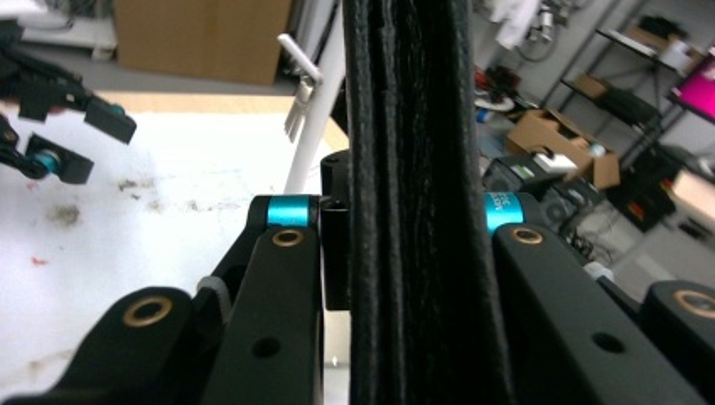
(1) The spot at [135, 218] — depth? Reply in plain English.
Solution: Around 36.9 cm.
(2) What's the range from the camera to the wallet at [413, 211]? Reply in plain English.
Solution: 6.7 cm, roughly.
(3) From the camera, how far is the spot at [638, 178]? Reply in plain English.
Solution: About 228.6 cm.
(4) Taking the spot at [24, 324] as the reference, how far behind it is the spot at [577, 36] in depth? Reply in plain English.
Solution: Roughly 239.3 cm.
